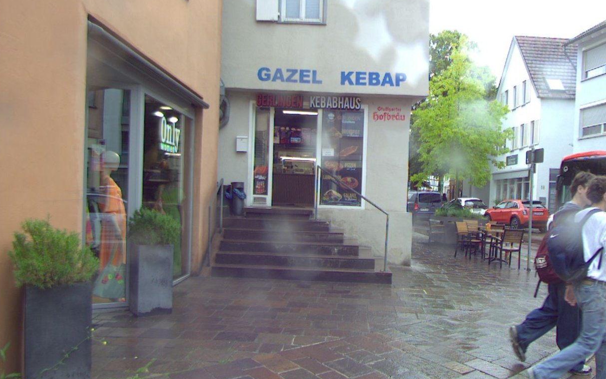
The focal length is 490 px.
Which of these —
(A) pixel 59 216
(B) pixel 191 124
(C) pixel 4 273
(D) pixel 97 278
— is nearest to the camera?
(C) pixel 4 273

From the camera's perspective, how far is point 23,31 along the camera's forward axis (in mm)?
3776

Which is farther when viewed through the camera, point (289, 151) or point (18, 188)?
point (289, 151)

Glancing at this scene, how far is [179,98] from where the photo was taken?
7.69 metres

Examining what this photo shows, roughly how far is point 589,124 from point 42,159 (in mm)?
25310

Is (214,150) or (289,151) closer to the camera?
(214,150)

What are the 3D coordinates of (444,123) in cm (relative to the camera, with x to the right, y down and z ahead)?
(476, -211, 1620)

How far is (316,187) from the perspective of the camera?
1043cm

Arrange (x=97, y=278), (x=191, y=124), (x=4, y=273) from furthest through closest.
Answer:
(x=191, y=124)
(x=97, y=278)
(x=4, y=273)

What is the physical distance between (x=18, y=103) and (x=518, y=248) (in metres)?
4.02

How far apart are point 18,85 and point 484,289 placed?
260 inches

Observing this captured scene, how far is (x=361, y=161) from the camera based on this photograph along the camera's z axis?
1041 cm

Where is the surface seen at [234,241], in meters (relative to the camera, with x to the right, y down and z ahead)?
(-1.21, 0.89, 8.80)

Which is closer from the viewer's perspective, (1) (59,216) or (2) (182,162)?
(1) (59,216)

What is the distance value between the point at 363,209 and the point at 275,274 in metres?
2.93

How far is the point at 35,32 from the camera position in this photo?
385 cm

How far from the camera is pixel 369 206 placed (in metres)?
10.3

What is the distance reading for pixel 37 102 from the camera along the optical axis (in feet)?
12.8

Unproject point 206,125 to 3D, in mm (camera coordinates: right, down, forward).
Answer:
(-1648, -1058, 8670)

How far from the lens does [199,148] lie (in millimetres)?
8361

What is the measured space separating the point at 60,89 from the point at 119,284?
258 cm

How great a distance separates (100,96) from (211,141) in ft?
10.6

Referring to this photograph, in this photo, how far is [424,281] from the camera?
7.94m
